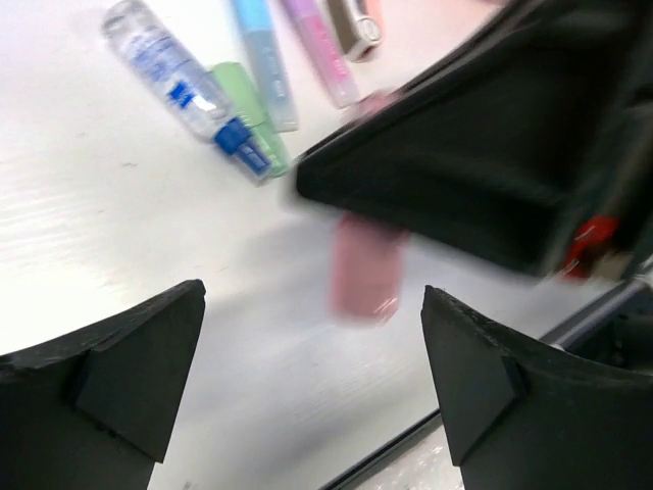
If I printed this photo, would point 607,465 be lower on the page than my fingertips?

Yes.

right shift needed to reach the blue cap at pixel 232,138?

No

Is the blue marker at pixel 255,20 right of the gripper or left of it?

Left, no doubt.

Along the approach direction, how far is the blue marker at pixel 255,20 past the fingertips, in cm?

Approx. 22.8 centimeters.

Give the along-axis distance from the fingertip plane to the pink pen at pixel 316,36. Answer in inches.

Approx. 9.8 inches.

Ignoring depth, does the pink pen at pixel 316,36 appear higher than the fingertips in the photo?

Yes.

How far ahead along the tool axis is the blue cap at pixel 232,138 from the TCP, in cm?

13.5 centimeters.

